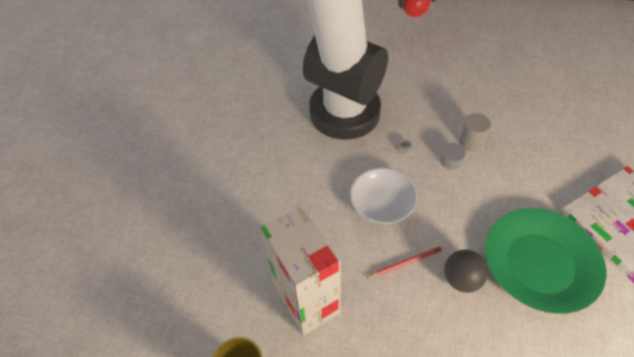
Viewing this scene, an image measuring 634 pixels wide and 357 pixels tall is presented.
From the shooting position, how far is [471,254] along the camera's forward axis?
0.769 m

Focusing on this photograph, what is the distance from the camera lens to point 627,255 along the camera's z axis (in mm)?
804

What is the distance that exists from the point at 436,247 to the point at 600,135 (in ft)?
1.421

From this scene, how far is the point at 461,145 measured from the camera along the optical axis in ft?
3.194

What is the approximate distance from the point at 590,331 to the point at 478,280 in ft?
0.609

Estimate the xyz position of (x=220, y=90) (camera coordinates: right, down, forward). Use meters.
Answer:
(-0.205, -0.188, 1.087)

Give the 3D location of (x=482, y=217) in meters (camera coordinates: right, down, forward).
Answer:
(0.288, 0.068, 0.880)

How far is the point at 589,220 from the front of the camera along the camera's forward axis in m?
0.845

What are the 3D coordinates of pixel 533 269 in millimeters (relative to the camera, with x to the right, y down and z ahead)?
(350, 147, 815)

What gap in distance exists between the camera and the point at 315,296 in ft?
2.249

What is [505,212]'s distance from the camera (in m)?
0.885

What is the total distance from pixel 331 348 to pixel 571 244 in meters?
0.431

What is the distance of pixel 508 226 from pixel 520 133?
0.758 feet

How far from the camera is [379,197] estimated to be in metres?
0.908

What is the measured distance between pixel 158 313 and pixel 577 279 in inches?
26.04

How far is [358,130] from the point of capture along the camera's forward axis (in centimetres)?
97.2

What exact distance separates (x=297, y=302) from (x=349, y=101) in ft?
1.377

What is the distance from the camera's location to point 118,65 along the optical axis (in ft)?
3.751
